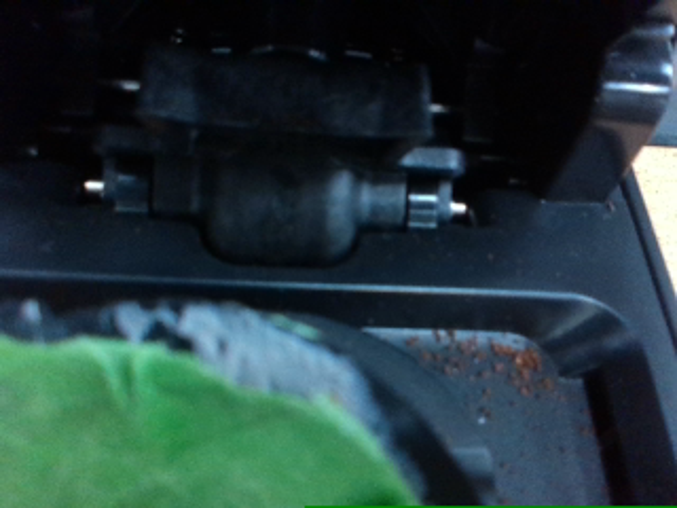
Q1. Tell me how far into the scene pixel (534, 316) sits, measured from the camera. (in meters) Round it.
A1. 0.10

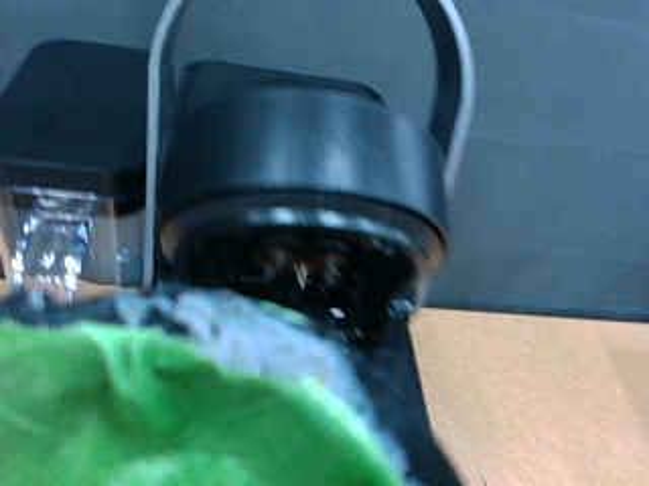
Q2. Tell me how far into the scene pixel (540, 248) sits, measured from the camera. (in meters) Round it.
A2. 0.68

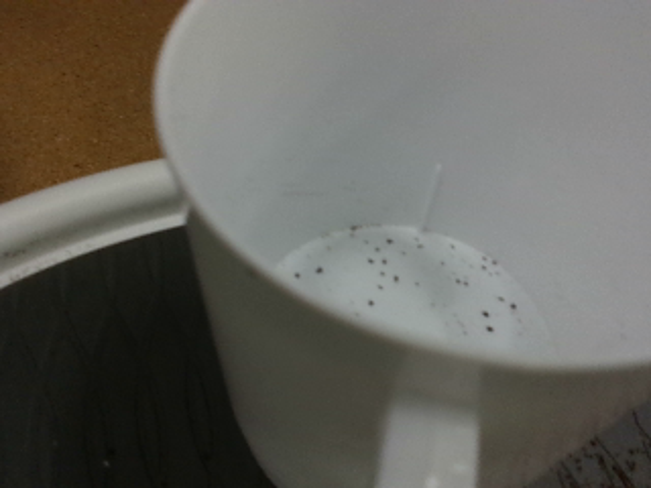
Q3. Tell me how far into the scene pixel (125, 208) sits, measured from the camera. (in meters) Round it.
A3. 0.15

